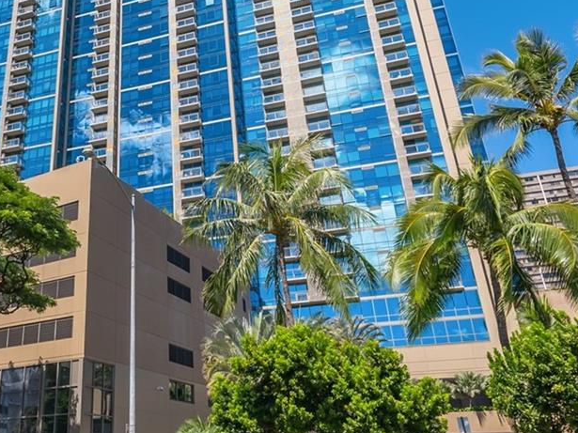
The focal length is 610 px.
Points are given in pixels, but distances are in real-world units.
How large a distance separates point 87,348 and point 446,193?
2102 centimetres

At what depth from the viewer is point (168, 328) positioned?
42.2 m

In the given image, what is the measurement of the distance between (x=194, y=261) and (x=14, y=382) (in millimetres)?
17909

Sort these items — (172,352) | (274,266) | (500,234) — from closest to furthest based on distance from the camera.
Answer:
(500,234)
(274,266)
(172,352)

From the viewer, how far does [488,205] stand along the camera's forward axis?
21.5 meters

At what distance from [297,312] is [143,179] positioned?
24.1m

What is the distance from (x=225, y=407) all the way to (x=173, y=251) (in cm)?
2860

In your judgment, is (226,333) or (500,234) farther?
(226,333)

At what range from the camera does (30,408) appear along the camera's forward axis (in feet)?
106

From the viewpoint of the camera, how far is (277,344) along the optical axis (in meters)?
17.1

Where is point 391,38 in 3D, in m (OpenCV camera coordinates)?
(11.51, -21.96, 78.11)

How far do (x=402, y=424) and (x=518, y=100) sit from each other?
515 inches

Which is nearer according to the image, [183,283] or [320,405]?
[320,405]

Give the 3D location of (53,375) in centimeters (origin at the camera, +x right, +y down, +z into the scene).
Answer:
(-1333, 885, 3295)

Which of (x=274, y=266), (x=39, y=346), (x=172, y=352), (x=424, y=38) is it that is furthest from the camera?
(x=424, y=38)

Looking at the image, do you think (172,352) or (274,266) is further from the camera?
(172,352)

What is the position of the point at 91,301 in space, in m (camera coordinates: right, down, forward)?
(-11.74, 4.98, 34.72)

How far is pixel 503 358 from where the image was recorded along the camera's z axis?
16171 millimetres

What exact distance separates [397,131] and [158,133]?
28.5 metres

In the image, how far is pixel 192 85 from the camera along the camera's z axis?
77.8 m

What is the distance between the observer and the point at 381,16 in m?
79.3

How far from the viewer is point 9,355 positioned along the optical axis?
113ft

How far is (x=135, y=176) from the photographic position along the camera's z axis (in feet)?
242
